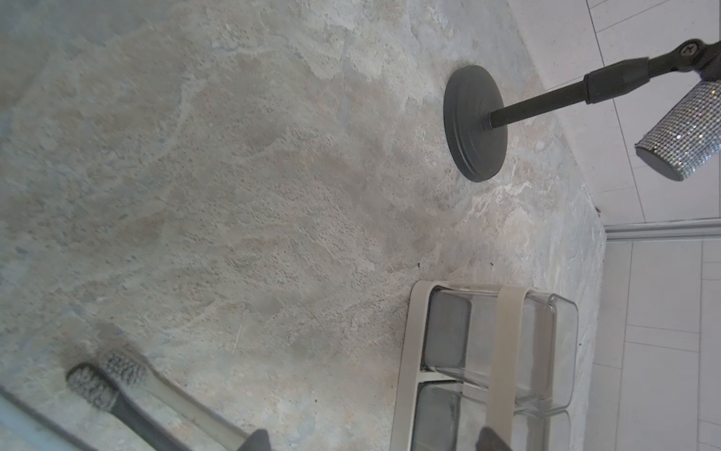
What is the depth value of the point at [472, 129]? No need to be exact. Use a full sentence.
Answer:
Along the camera's viewing axis, the point at [472, 129] is 330 mm out.
what's the gap in depth from the point at [178, 261] to the point at [420, 111]
No need to be exact. Use a full sentence.
Answer:
Measured from the camera, the point at [420, 111] sits behind the point at [178, 261] by 136 mm.
What distance separates the point at [392, 258] from the camera? No need to be exact. Use a full sentence.
Answer:
Measured from the camera, the point at [392, 258] is 266 mm away.
Depth order question: does the point at [643, 197] come after the point at [381, 295] going away from the camera?
Answer:
Yes
Depth reading at the point at [505, 405]? No need to be exact. Use a full sentence.
Answer:
The point at [505, 405] is at a depth of 203 mm.
How far is the point at [178, 261] located from the point at [392, 258]? No need to be exact. Use a full sentence.
Answer:
In the real scene, the point at [178, 261] and the point at [392, 258] are separated by 156 mm, point to point.
